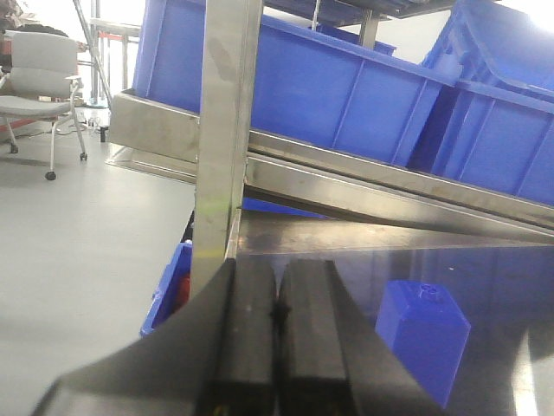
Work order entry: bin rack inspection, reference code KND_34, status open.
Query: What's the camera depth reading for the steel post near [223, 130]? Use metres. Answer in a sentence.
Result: In this image, the depth of the steel post near [223, 130] is roughly 0.535 m.
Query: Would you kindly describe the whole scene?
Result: This is an indoor work area with a metal rack holding large blue bins on its upper level and a small blue object on the surface below. A dark gripper comes in from the bottom of the view. To the left is a smooth grey floor, with a light-coloured chair on casters further back.
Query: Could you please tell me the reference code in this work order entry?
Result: KND_34
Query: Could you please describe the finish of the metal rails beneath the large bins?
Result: They have a shiny, silvery finish with visible reflections.
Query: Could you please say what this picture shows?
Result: It shows a dark gripper reaching towards a blue object on a metal surface, with large blue bins on the level above.
